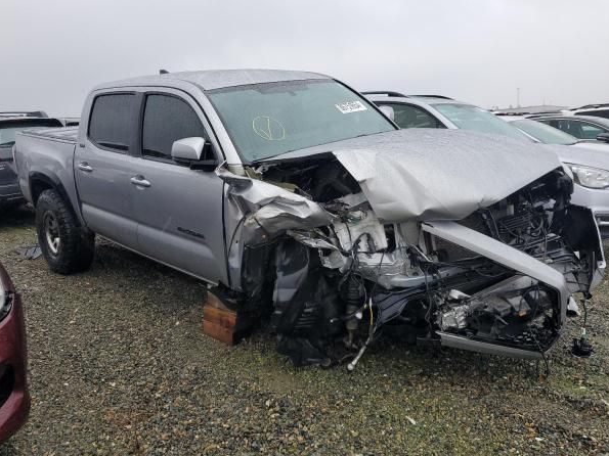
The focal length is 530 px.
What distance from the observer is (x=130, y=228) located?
422 centimetres

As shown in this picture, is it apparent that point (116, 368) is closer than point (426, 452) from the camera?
No

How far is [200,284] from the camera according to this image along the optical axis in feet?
15.8

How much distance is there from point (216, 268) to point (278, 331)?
65 cm

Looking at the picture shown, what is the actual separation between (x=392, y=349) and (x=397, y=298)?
700mm

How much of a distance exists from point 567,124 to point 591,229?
624 centimetres

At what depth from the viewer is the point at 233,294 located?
11.5 ft

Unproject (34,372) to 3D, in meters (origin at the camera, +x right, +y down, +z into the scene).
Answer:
(-1.68, 0.90, 3.35)

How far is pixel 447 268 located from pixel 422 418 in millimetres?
783

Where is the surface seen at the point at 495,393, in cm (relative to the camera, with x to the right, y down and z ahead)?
(104, 90, 290)

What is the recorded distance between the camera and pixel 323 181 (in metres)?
3.23

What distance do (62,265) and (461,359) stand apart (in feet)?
12.6

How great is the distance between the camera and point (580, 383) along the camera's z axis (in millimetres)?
2956

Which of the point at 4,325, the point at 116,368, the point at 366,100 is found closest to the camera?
the point at 4,325

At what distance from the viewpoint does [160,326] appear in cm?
400

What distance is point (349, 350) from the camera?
3.25m

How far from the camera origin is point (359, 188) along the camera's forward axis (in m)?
3.09

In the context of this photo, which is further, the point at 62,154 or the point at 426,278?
the point at 62,154

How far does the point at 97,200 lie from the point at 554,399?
3.74 meters

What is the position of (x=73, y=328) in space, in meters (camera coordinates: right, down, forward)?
(-1.73, 0.75, 4.01)

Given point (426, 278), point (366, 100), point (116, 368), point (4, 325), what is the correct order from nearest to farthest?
1. point (4, 325)
2. point (426, 278)
3. point (116, 368)
4. point (366, 100)

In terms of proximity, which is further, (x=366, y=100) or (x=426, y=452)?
(x=366, y=100)

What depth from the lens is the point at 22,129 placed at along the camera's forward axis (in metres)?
8.18
